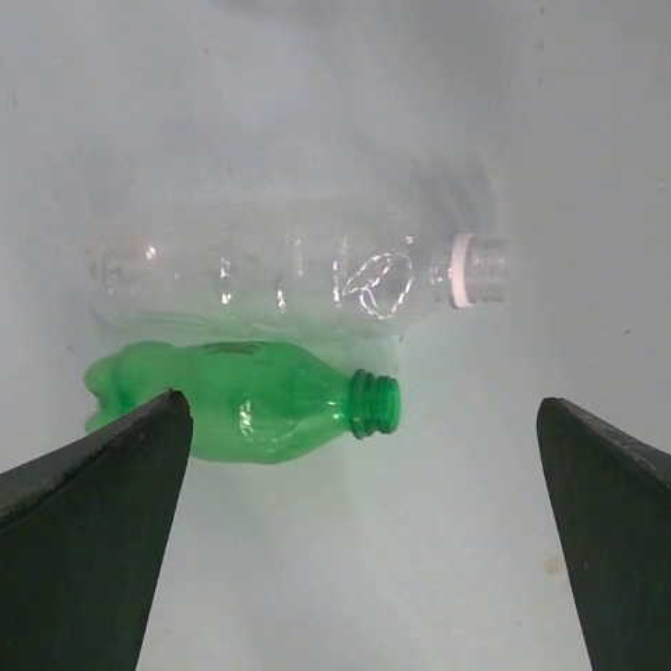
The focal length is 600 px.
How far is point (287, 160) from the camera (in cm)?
31.8
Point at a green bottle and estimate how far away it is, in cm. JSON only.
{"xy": [276, 401], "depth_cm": 27.6}
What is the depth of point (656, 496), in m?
0.09
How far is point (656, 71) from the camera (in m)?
0.25
